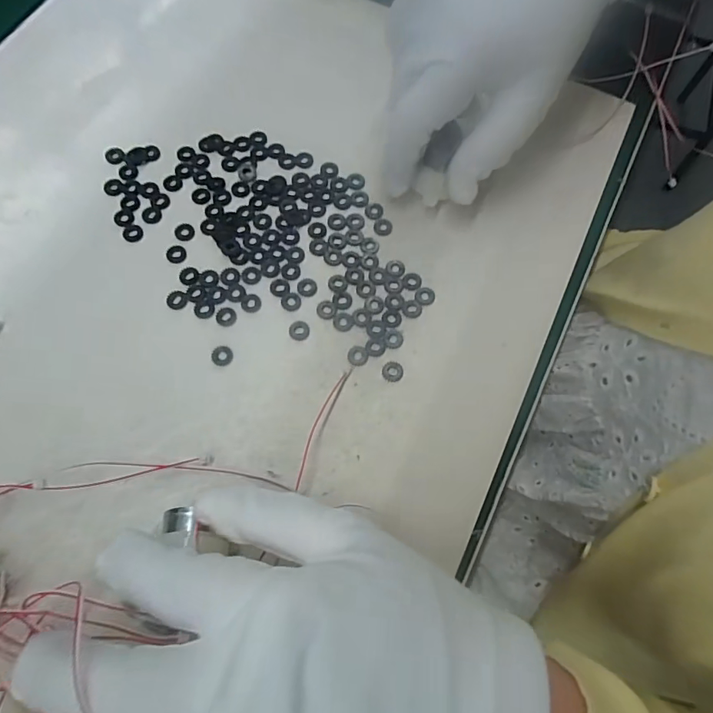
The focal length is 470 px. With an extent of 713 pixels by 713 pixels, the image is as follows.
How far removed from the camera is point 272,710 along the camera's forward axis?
0.14 metres

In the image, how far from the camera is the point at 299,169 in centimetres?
28.0

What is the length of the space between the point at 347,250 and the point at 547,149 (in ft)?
0.47

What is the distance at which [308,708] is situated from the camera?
5.38 inches

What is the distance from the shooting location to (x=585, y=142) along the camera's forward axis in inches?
11.65

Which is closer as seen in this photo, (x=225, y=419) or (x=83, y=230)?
(x=225, y=419)

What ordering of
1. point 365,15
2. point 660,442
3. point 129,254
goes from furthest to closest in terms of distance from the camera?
point 365,15
point 129,254
point 660,442

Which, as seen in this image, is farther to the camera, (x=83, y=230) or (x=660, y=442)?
(x=83, y=230)

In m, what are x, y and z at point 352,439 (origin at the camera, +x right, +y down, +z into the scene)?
(-0.002, 0.041, 0.232)

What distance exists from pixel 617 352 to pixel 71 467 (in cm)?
29.1

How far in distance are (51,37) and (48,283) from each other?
0.584 feet

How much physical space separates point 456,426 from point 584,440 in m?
0.11

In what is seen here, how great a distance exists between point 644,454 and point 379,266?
6.68 inches

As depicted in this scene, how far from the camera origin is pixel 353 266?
262 mm

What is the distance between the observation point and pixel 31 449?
0.731 feet

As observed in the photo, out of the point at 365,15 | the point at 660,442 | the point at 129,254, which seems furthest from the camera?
the point at 365,15

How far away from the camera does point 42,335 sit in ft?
0.79

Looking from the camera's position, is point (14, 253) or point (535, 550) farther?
point (535, 550)

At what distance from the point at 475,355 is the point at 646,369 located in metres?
0.09

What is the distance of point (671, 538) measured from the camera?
0.21 m

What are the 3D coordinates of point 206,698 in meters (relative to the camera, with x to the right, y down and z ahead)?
(-0.045, 0.101, 0.138)

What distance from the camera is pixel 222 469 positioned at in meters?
0.22

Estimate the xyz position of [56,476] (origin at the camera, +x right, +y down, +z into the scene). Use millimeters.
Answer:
(-140, 56, 218)
